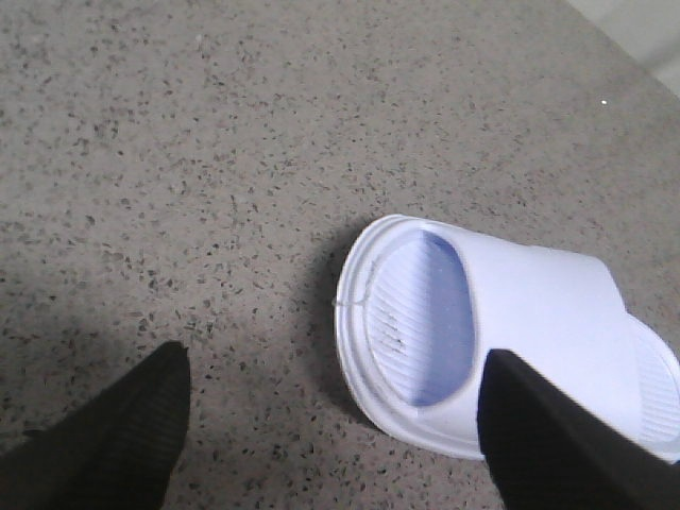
What's the depth to the surface at x=230, y=267 in inches? No need to be exact. 8 inches
From where the camera stands, is the surface at x=599, y=356 or the surface at x=175, y=455 closer? the surface at x=175, y=455
Is the surface at x=157, y=87 less than 14 inches away from where the picture was taken? Answer yes or no. yes
